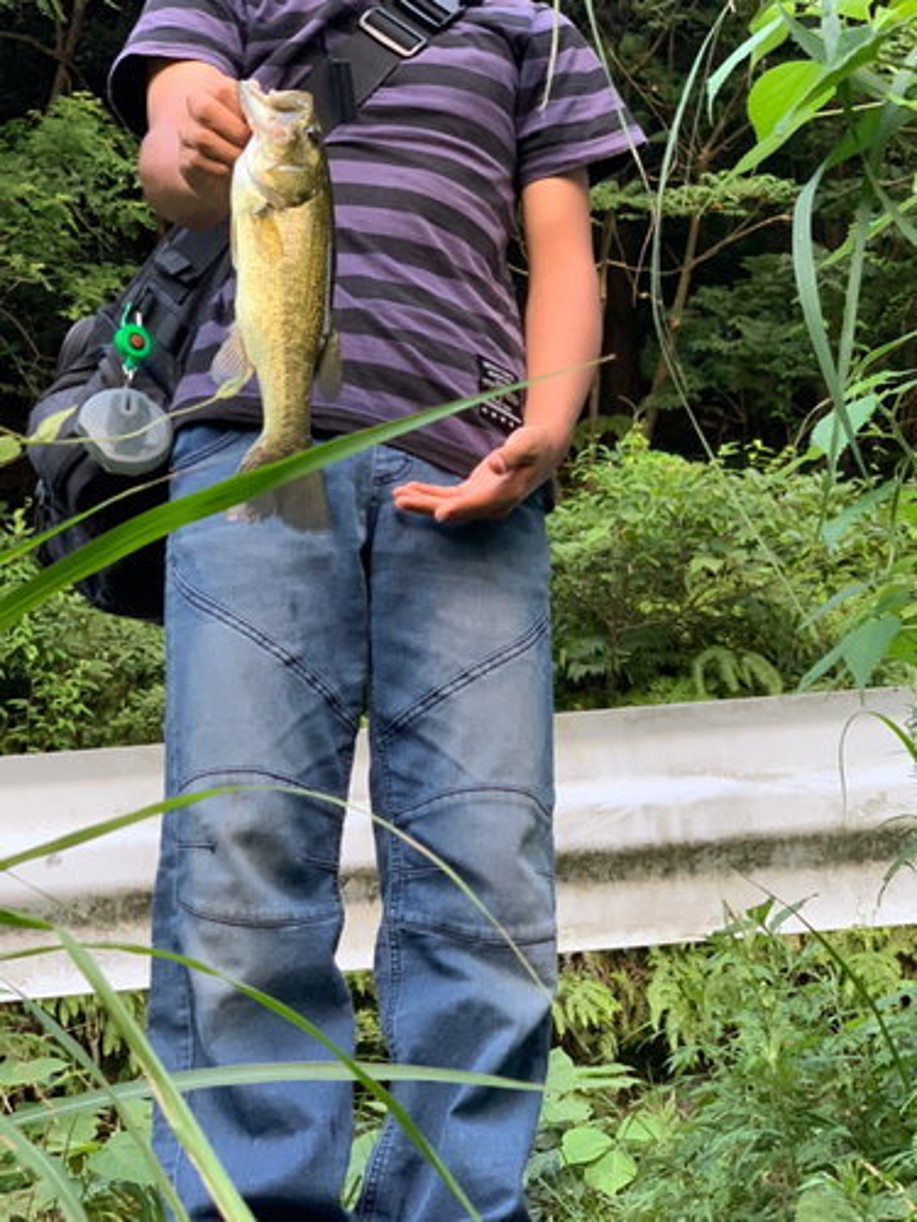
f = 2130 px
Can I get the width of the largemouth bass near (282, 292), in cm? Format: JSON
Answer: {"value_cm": 8}
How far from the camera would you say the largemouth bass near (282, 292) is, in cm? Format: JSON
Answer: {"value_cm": 174}
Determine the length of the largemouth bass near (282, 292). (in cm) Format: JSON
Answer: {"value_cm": 35}
